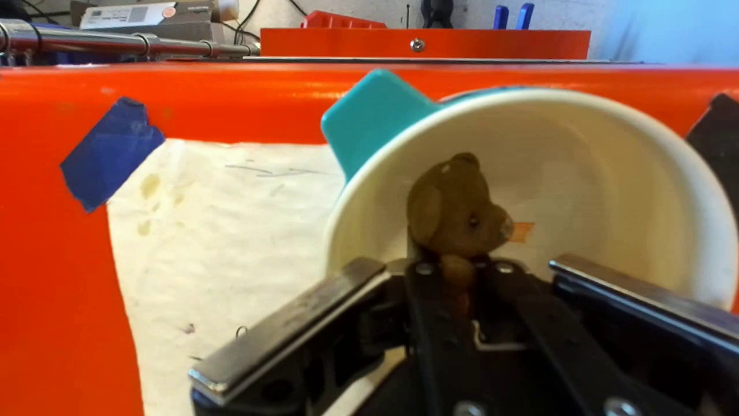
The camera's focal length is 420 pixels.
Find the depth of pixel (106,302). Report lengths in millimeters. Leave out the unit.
228
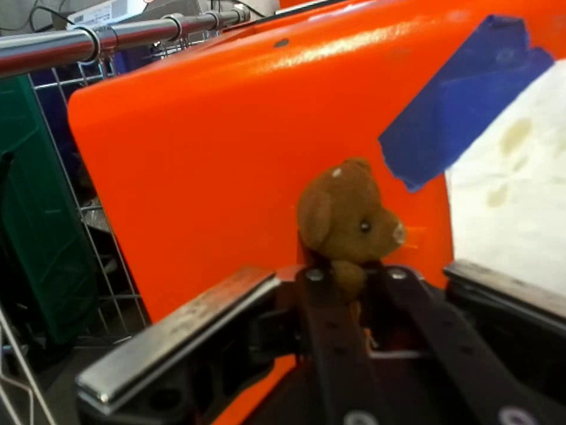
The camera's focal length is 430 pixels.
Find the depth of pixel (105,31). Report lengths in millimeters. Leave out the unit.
380
